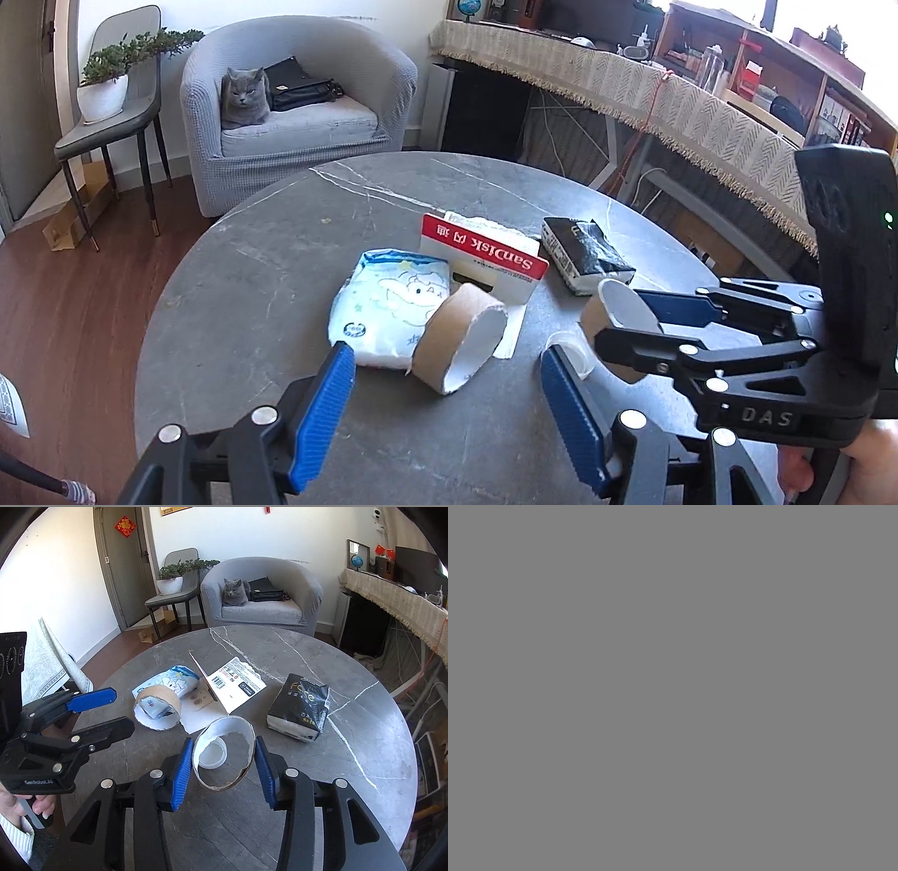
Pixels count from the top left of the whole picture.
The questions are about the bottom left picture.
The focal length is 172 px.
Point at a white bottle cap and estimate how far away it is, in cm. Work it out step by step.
Location: (212, 756)
Endpoints: (200, 766), (226, 745)
Size in the image = sqrt((226 - 200)^2 + (766 - 745)^2) = 33 px
True size ≈ 3.0 cm
Distance from the camera = focal length * true size / size in the image = 172 * 3.0 / 33 = 15.6 cm
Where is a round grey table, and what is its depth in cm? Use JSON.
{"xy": [350, 731], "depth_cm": 14.7}
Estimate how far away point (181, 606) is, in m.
1.557
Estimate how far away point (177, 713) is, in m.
0.159
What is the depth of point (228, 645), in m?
0.286
